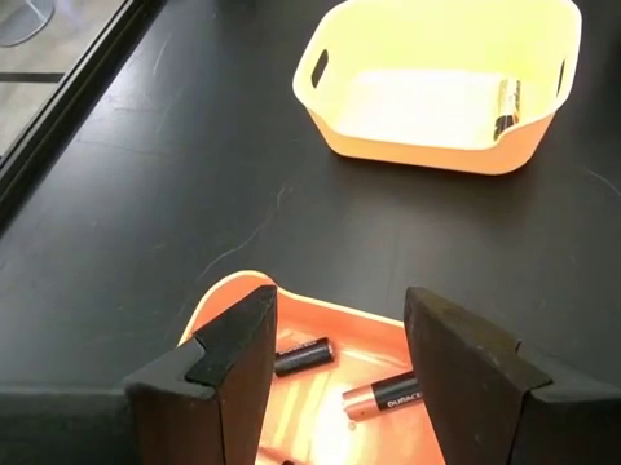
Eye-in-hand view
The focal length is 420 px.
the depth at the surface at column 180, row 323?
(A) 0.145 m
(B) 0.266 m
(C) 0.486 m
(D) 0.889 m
(B)
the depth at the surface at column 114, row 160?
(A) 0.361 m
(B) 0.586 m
(A)
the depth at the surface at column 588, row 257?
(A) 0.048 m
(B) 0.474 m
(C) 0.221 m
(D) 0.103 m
(C)
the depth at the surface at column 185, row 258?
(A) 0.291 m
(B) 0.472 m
(A)
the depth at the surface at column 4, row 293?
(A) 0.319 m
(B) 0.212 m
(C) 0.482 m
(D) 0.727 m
(A)
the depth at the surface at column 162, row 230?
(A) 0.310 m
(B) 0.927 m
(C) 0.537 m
(A)
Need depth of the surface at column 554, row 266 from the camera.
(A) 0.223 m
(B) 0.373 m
(A)
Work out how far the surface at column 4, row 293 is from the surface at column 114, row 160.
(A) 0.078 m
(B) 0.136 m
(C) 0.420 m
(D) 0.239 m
(B)
